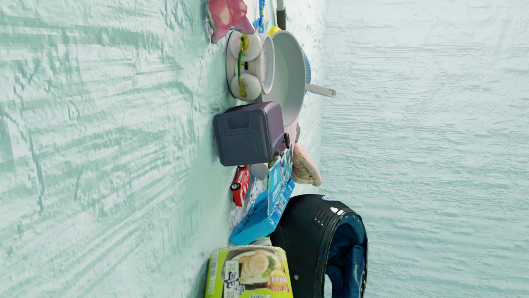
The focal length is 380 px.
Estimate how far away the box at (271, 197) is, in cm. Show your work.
Opposite edges: (291, 149), (237, 245)
Real size ≈ 22.3 cm
Size in pixels = √((291 − 237)² + (245 − 149)²) = 110 px
Distance from the camera = focal length × real size ÷ size in pixels = 380 × 22.3 ÷ 110 = 77.0 cm
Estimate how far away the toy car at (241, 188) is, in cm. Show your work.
Opposite edges: (247, 164), (235, 205)
Real size ≈ 7.8 cm
Size in pixels = √((247 − 235)² + (205 − 164)²) = 43 px
Distance from the camera = focal length × real size ÷ size in pixels = 380 × 7.8 ÷ 43 = 68.9 cm
